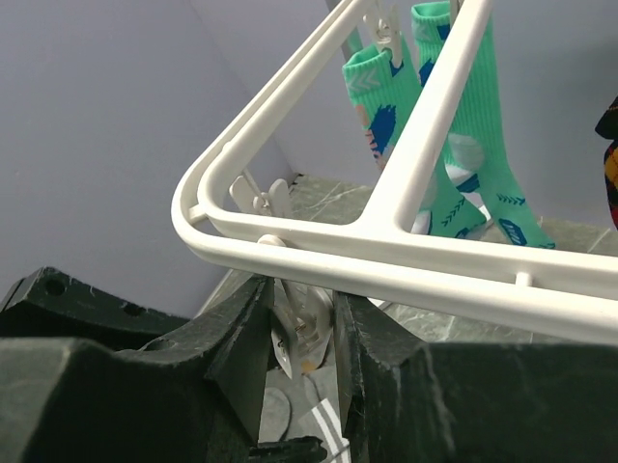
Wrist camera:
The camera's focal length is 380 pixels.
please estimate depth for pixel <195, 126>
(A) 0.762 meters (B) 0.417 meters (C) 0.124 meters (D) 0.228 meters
(A)
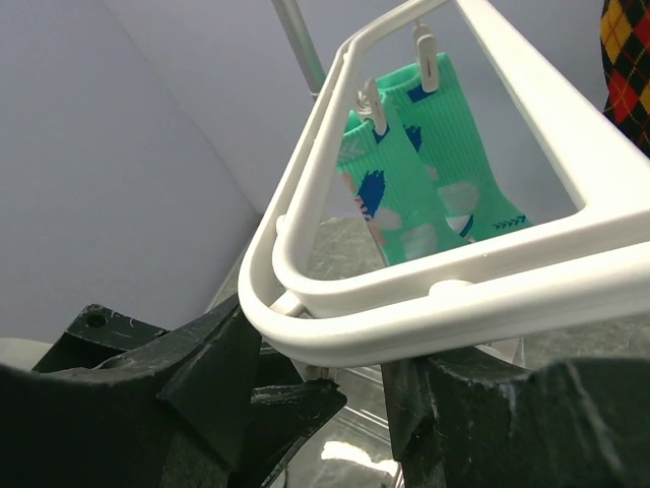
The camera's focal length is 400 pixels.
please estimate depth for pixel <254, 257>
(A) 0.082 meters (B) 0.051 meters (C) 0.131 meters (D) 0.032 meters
(C)
